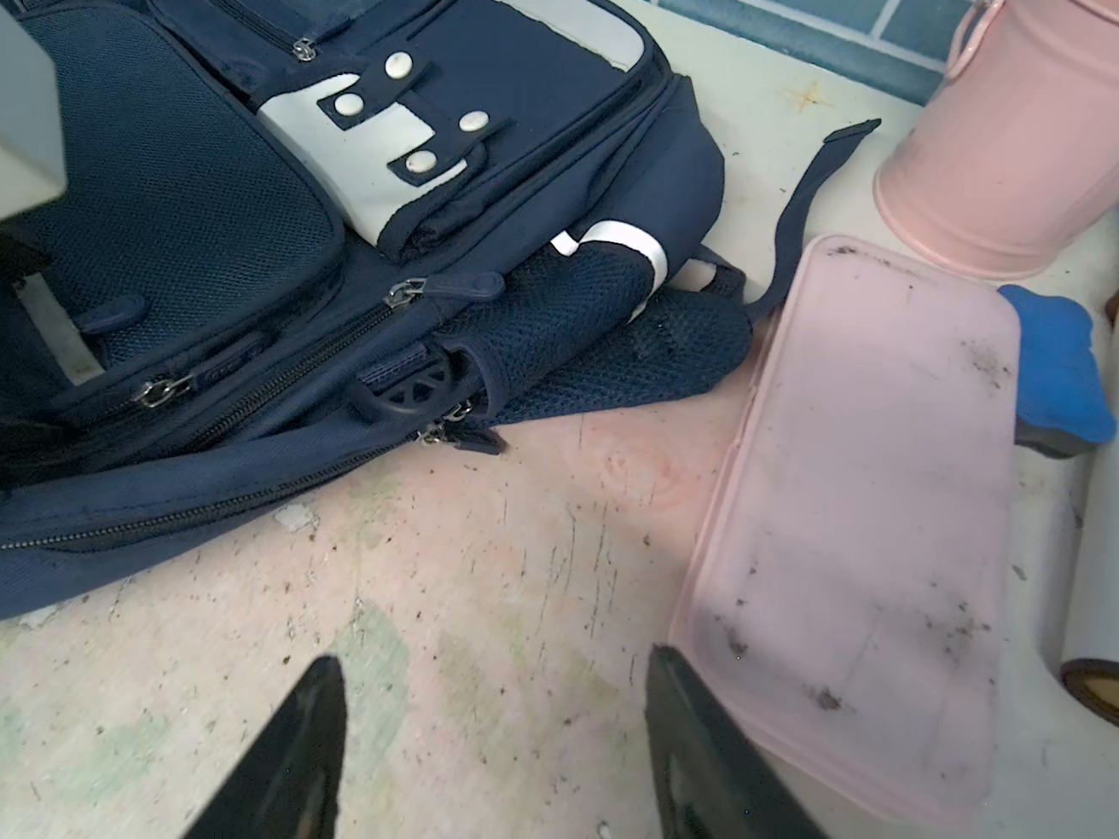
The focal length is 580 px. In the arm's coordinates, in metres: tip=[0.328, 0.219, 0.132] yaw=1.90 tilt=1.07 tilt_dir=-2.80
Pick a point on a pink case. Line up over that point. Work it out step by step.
Pink case: pixel (840, 602)
Where the gripper would land: (486, 728)
Error right in the image: about 0.115 m
Error up in the image: about 0.030 m
Image right, in the arm's axes = (cos(yaw), sin(yaw)) = (cos(1.90), sin(1.90)) = (-0.323, 0.946)
Image up, in the arm's axes = (-sin(yaw), cos(yaw)) = (-0.946, -0.323)
Move = error right * image right + error up * image up = 0.115 * (-0.323, 0.946) + 0.030 * (-0.946, -0.323) = (-0.066, 0.099) m
Target = tip + move = (0.328, 0.219) + (-0.066, 0.099) = (0.262, 0.318) m
Distance to move = sqrt((-0.066)^2 + 0.099^2) = 0.119 m
Lined up before moving (within 0.02 m)? 0.119 >= 0.02, so no
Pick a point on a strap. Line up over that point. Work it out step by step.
Strap: pixel (840, 144)
Where the gripper would land: (486, 728)
Error right in the image: about 0.210 m
Error up in the image: about 0.273 m
Image right, in the arm's axes = (cos(yaw), sin(yaw)) = (cos(1.90), sin(1.90)) = (-0.323, 0.946)
Image up, in the arm's axes = (-sin(yaw), cos(yaw)) = (-0.946, -0.323)
Move = error right * image right + error up * image up = 0.210 * (-0.323, 0.946) + 0.273 * (-0.946, -0.323) = (-0.326, 0.110) m
Target = tip + move = (0.328, 0.219) + (-0.326, 0.110) = (0.002, 0.329) m
Distance to move = sqrt((-0.326)^2 + 0.110^2) = 0.344 m
Lined up before moving (within 0.02 m)? 0.344 >= 0.02, so no
